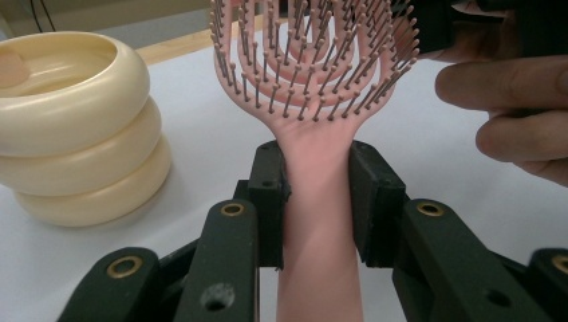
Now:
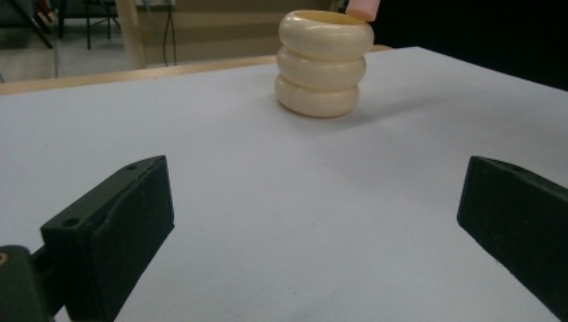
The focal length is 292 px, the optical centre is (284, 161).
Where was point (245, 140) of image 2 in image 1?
out of view
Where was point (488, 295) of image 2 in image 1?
out of view
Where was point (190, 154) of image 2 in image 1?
out of view
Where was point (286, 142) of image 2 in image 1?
out of view
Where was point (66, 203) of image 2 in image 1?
out of view
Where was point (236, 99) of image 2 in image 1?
out of view
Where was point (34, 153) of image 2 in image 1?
out of view
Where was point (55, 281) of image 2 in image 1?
on the gripper
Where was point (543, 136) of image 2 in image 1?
[443, 180]
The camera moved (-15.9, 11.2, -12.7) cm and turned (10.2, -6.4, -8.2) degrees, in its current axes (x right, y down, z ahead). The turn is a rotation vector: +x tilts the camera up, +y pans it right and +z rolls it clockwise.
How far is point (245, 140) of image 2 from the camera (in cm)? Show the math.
In image 1: out of view, so can't triangulate
Estimated depth ≈ 28.7 cm
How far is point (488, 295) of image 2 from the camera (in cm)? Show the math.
In image 1: out of view, so can't triangulate
Estimated depth ≈ 17.0 cm
